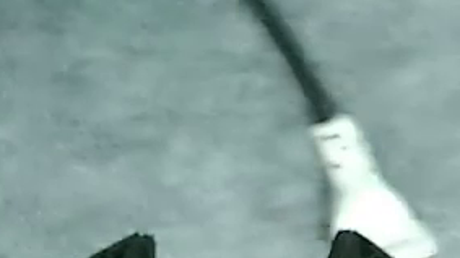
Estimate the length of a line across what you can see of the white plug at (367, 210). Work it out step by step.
Real size: about 2.0 cm
Endpoints: (329, 236), (395, 191)
Size in the image = sqrt((395 - 329)^2 + (236 - 191)^2) = 80 px
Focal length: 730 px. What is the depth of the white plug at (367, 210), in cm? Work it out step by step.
Depth = focal length * real size / size in the image = 730 * 2.0 / 80 = 18.2 cm
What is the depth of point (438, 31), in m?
0.172
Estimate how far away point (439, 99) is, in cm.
17.6
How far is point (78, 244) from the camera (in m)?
0.181
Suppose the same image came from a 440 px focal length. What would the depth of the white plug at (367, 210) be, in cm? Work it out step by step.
Depth = focal length * real size / size in the image = 440 * 2.0 / 80 = 11.0 cm
